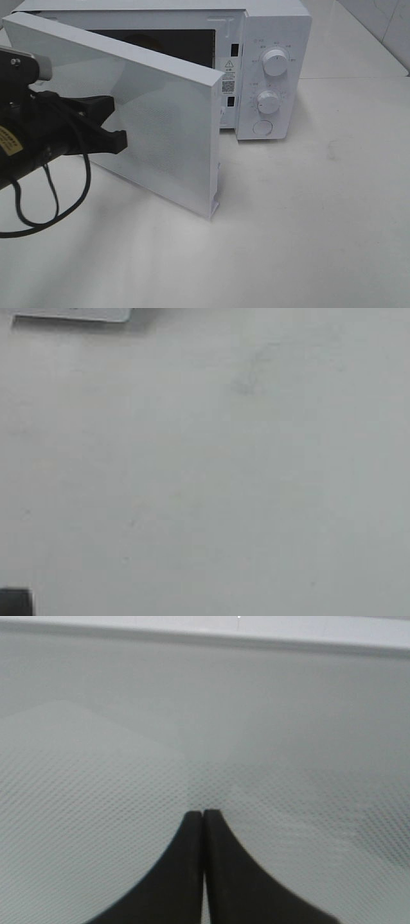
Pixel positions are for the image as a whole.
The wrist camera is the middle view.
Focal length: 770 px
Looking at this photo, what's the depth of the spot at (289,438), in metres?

The spot at (289,438) sits about 0.470 metres away.

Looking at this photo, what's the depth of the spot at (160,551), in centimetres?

Approximately 42.0 centimetres.

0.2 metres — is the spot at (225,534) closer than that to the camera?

no

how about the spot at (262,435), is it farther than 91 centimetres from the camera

no

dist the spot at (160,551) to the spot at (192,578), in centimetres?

Just about 2.5 centimetres.

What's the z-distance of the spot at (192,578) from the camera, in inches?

The camera is 16.1 inches from the spot at (192,578).

